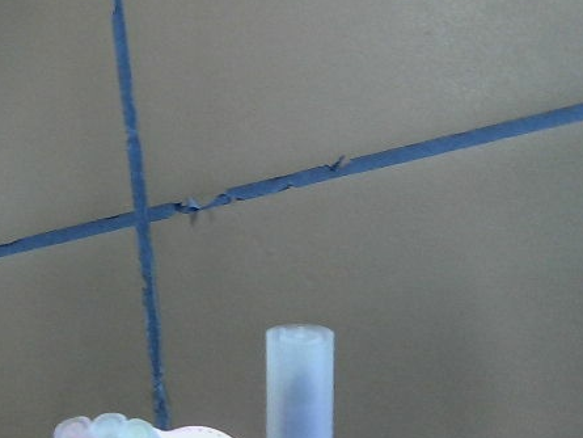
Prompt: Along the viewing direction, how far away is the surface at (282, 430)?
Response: 13.8 cm

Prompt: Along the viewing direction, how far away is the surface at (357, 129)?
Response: 38.1 cm

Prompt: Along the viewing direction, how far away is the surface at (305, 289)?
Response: 35.7 cm

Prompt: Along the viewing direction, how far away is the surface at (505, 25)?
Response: 38.2 cm

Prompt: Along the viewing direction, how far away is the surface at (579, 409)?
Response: 31.3 cm

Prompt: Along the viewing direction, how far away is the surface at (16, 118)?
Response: 43.4 cm

